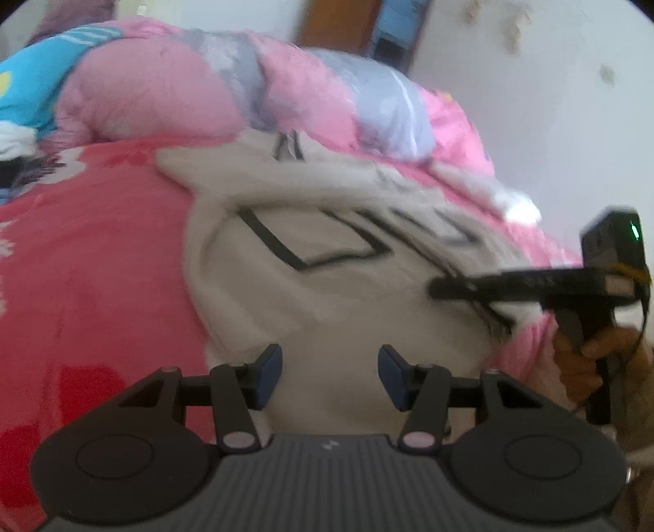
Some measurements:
| the point at (x=444, y=110) z distance from camera | 33 inches |
| the point at (x=467, y=102) depth from viewpoint | 62 inches |
| straight-line distance the cream jacket at (x=335, y=287) to the pink bed at (x=89, y=262) | 8 inches |
| the pink bed at (x=89, y=262) observed depth | 8 inches |
| the point at (x=505, y=80) z distance from camera | 51 inches |
| the point at (x=270, y=260) camera range | 10 inches |
